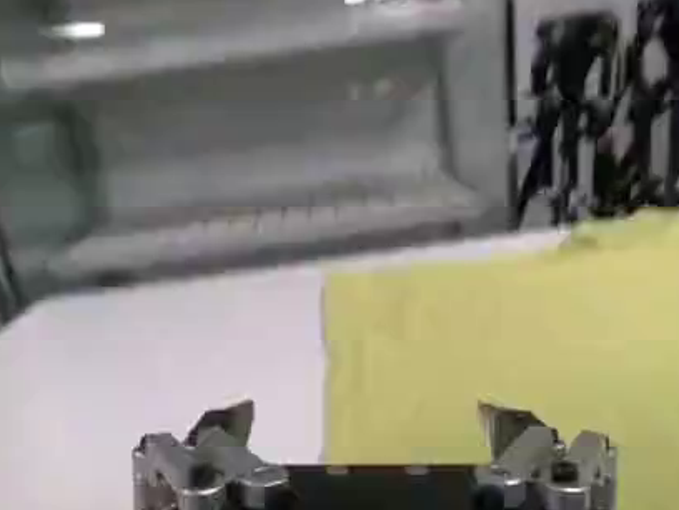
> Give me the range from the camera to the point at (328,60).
1.38 metres
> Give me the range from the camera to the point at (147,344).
0.51 metres
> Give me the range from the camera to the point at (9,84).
1.03 metres
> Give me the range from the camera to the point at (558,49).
1.20 metres
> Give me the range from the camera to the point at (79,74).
1.03 metres
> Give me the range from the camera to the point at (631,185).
1.25 metres
